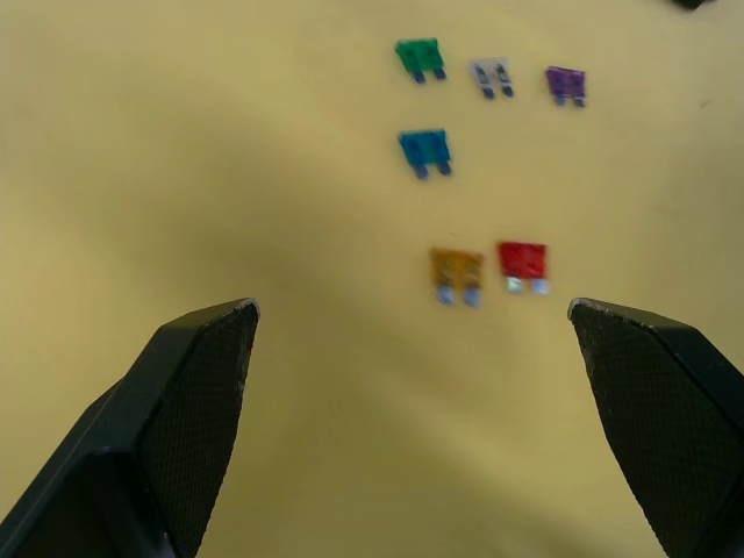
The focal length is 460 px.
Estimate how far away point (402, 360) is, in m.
0.139
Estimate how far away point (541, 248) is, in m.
0.168
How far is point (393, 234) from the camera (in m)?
0.159
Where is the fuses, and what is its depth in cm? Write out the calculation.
Pixel: (438, 148)
Endpoints: (422, 131), (428, 175)
Apparent size = √((428 - 422)² + (175 - 131)²) = 44 px
Actual size ≈ 1.8 cm
Depth = focal length · actual size / apparent size = 460 · 1.8 / 44 = 18.8 cm
